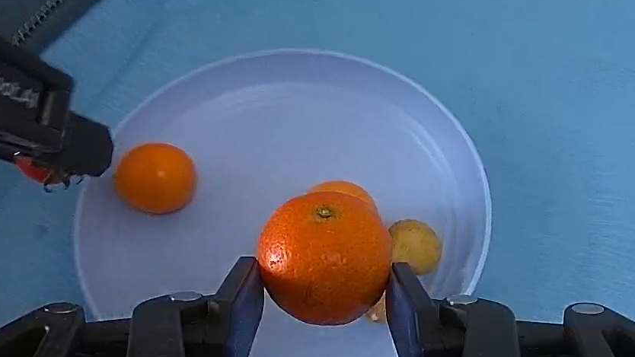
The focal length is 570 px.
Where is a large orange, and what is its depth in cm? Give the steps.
Position in the image: (323, 259)
Endpoints: (296, 197), (357, 319)
Span in the image = √((357 - 296)² + (319 - 197)²) = 136 px
True span ≈ 3.3 cm
Distance from the camera = focal length · true span / span in the image = 570 · 3.3 / 136 = 13.8 cm
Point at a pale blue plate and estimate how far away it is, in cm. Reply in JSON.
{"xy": [300, 102], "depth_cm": 31.1}
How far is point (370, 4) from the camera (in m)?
0.38
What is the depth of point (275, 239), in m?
0.13
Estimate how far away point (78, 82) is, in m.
0.34
